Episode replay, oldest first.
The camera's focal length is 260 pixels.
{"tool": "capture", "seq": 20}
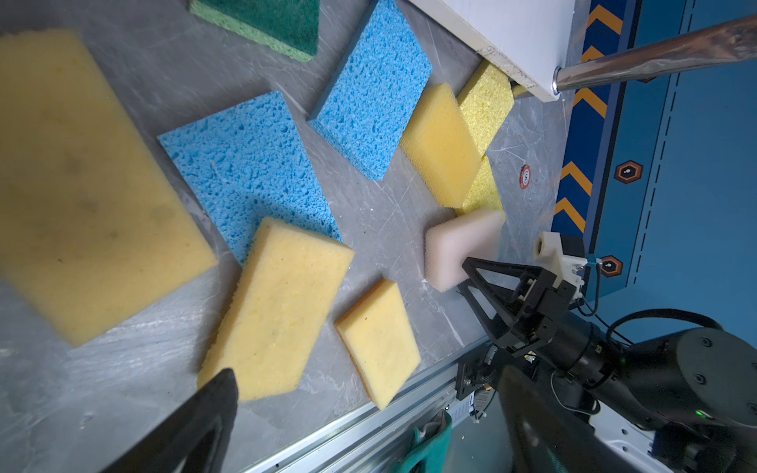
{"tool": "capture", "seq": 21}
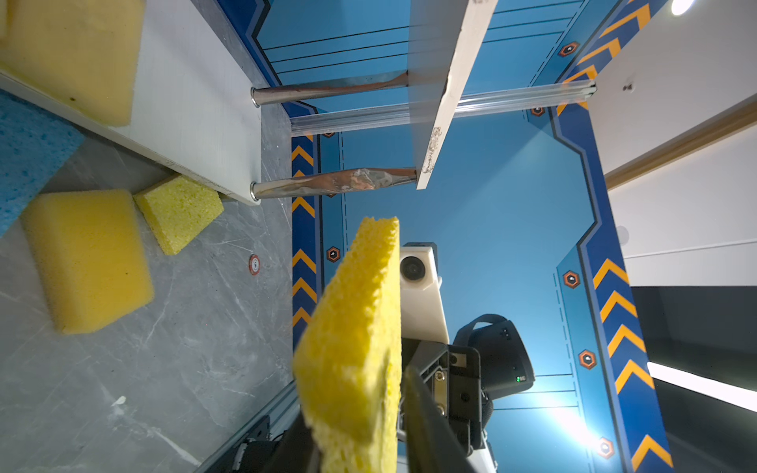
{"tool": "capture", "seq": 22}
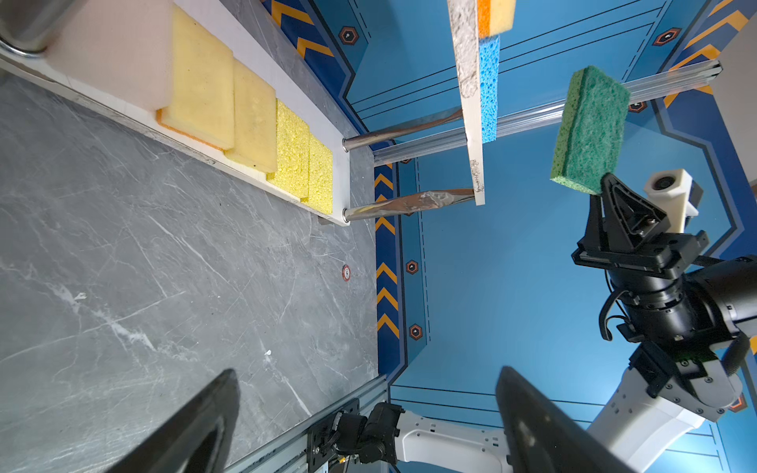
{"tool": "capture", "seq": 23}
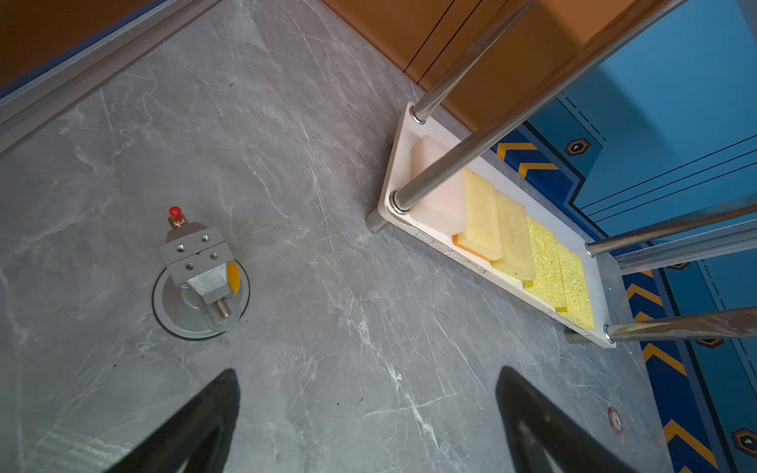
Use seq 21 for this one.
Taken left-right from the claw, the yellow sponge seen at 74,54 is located 7.6 inches to the left.
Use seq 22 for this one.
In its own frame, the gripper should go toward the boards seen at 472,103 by 3.5 inches to the right and 3.1 inches up.
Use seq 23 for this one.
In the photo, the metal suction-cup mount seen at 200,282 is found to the left of the gripper.
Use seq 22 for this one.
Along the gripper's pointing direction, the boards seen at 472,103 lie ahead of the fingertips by 7.2 inches.
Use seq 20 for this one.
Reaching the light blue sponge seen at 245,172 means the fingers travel 3.0 inches to the left, 1.8 inches up and 4.1 inches forward.
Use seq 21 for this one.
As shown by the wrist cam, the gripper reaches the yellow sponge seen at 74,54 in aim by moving up.
